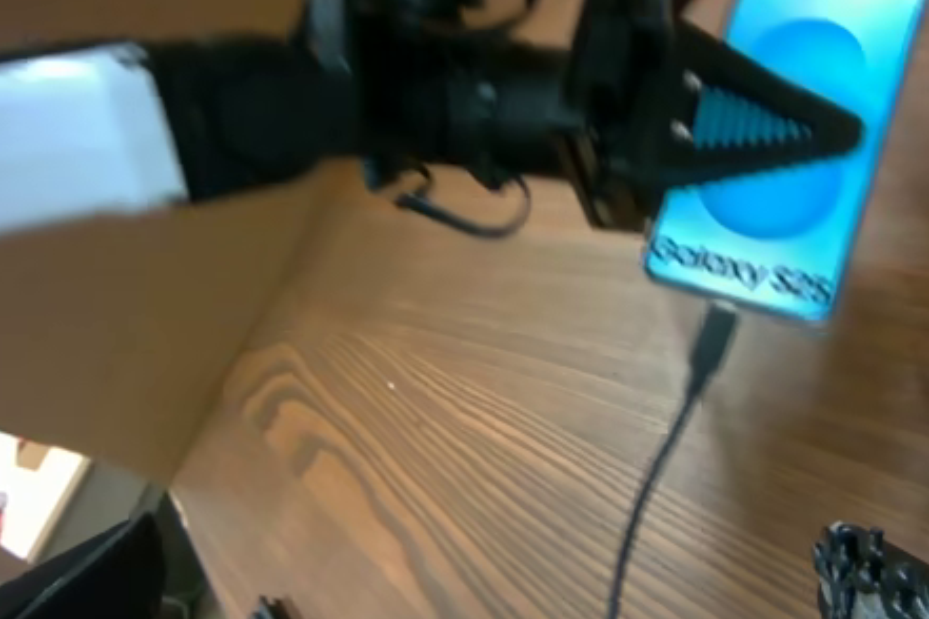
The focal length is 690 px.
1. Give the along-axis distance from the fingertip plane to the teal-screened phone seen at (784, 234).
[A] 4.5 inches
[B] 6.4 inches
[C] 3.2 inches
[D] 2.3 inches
B
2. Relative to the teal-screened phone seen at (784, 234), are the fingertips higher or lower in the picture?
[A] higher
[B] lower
B
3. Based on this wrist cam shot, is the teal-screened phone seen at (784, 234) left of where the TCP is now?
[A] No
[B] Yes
A
